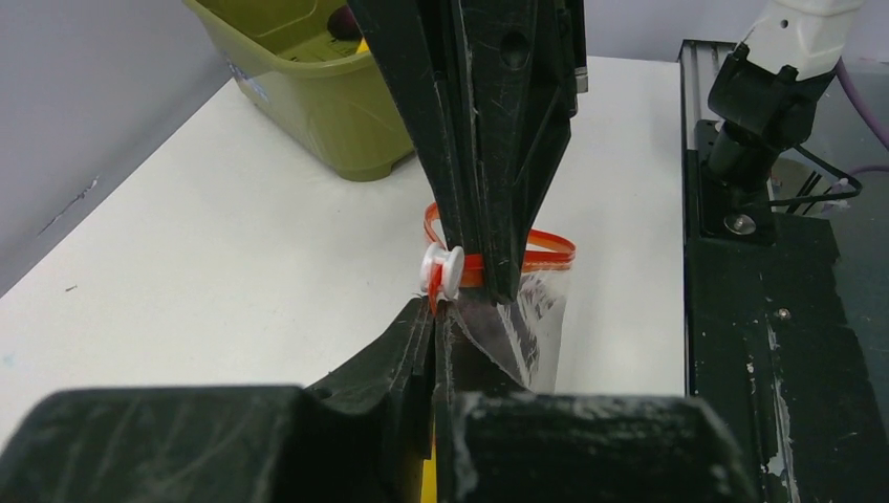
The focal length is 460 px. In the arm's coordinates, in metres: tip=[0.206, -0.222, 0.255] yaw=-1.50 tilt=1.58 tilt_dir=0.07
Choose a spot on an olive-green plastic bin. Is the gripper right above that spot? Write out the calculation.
Olive-green plastic bin: at (312, 83)
Spot straight below the gripper: (436, 306)
Offset right in the picture ≈ -0.143 m
Offset up in the picture ≈ 0.323 m
Picture right, in the arm's axes = (cos(yaw), sin(yaw)) = (cos(-1.50), sin(-1.50)) = (0.071, -0.997)
Picture up, in the arm's axes = (-sin(yaw), cos(yaw)) = (0.997, 0.071)
Move = offset right × picture right + offset up × picture up = -0.143 × (0.071, -0.997) + 0.323 × (0.997, 0.071) = (0.312, 0.166) m
Goal = tip + move = (0.206, -0.222) + (0.312, 0.166) = (0.518, -0.056) m
Length of the move = √(0.312² + 0.166²) = 0.353 m
Lined up (within 0.02 m)? 0.353 ≥ 0.02, so no
